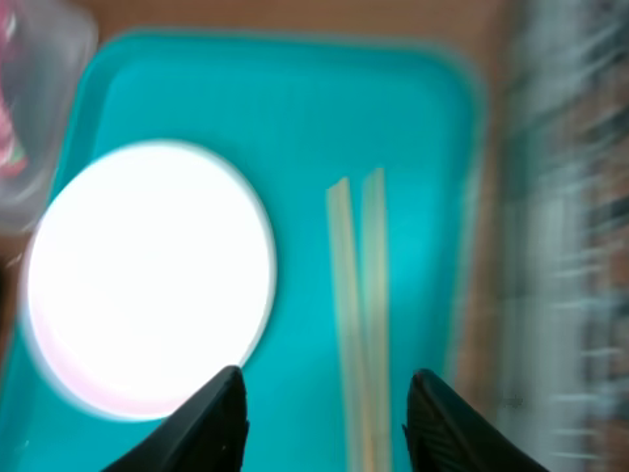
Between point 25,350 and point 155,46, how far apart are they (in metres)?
0.247

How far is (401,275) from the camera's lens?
0.888 ft

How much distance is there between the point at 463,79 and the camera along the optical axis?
0.882 feet

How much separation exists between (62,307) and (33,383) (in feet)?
0.201

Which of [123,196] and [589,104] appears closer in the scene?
[589,104]

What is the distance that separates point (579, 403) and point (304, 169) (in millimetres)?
218

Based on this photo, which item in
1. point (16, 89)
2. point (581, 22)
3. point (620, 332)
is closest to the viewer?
point (620, 332)

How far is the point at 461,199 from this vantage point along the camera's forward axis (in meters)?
0.267

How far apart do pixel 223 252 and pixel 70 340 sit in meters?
0.133

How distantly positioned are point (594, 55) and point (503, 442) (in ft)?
0.898

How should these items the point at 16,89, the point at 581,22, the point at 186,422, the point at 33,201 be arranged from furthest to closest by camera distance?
the point at 33,201 > the point at 16,89 > the point at 581,22 > the point at 186,422

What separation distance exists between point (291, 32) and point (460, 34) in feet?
0.391

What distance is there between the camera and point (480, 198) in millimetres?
261

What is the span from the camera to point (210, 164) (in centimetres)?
28.6

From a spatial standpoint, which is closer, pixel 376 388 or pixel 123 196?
pixel 376 388

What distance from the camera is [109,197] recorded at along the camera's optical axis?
1.013ft

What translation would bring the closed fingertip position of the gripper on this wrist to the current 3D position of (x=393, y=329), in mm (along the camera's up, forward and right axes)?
(-25, 172, 48)

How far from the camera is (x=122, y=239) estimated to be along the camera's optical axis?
0.307m

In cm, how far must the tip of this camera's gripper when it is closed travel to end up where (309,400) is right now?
19.1

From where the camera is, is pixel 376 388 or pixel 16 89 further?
pixel 16 89

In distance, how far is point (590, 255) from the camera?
239 millimetres

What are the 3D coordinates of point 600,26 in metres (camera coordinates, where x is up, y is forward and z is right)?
(0.127, 0.251, 0.174)

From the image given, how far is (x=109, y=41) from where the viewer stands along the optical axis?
1.081ft

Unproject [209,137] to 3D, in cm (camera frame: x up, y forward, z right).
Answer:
(7.3, 31.4, -7.7)

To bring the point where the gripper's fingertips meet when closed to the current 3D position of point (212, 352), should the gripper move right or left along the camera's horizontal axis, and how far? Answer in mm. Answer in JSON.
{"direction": "left", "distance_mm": 67}

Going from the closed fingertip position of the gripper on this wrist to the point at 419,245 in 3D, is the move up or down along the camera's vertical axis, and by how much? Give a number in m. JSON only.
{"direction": "up", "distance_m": 0.028}

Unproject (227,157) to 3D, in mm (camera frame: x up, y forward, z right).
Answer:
(56, 309, -63)
